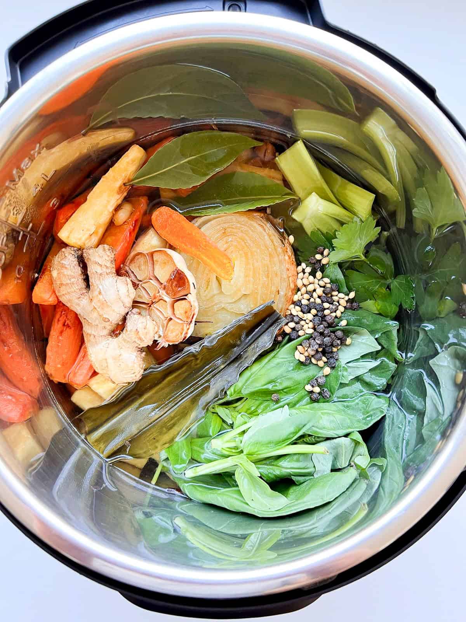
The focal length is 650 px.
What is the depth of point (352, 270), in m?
0.408
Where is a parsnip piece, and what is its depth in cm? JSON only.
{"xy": [102, 202], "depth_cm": 38.0}
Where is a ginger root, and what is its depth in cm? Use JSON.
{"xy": [104, 311], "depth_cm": 37.7}
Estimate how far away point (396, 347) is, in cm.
39.9
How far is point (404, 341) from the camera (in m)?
0.403
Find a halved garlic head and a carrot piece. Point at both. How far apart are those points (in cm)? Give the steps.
Halved garlic head: pixel (164, 293), depth ≈ 39.2 cm
Carrot piece: pixel (191, 241), depth ≈ 39.7 cm
Difference in the image plane ≈ 3.5 cm
Depth difference = 39.7 - 39.2 = 0.5 cm
Distance = √(difference in the image plane² + depth difference²) = √(3.5² + 0.5²) = 3.5 cm
